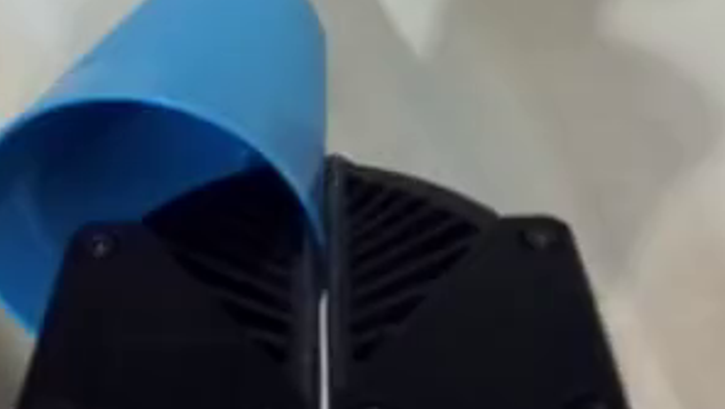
Compute the norm of the vector from the spot at pixel 598,64 to the spot at pixel 601,167. Report lengths in millimeters. Answer: Roughly 43 mm.
Distance, the spot at pixel 503,167 to the spot at pixel 552,199? Report lengths in millimeters. Answer: Roughly 25 mm.
Check whether the distance from the camera to the spot at pixel 601,167 is below 730 mm. Answer: Yes.
